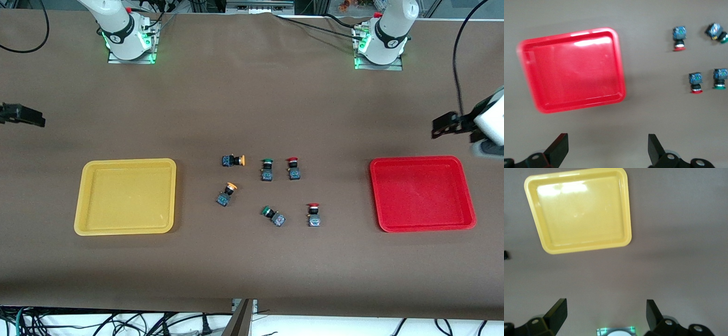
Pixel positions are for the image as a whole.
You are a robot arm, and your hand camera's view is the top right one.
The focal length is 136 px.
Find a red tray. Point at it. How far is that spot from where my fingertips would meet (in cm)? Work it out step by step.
Where the fingertips would meet: pixel (608, 136), depth ≈ 16.4 cm
Red tray: pixel (570, 70), depth ≈ 49.3 cm
Forward = object depth − fingertip depth = 49.3 − 16.4 = 32.9 cm
Right of the fingertips ≈ -16.0 cm
Down from the fingertips ≈ -11.8 cm
Straight-line distance = √(forward² + right² + down²) = √(32.9² + (-16.0)² + (-11.8)²) = 38.4 cm
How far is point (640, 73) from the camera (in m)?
0.508
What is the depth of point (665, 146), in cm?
58.5
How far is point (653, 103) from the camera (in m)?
0.538
